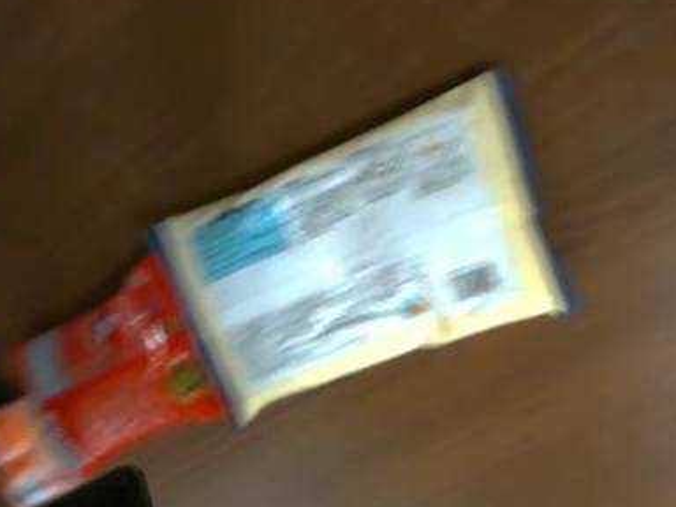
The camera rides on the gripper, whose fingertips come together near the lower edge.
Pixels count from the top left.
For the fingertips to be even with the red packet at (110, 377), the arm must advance 9 in.
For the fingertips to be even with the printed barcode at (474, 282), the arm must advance 8 in.
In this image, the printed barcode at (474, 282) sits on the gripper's right.
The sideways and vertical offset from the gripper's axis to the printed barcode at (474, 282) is 1 in right and 2 in down.
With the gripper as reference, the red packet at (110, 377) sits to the left.
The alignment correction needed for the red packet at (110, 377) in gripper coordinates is 8 in left and 5 in down.
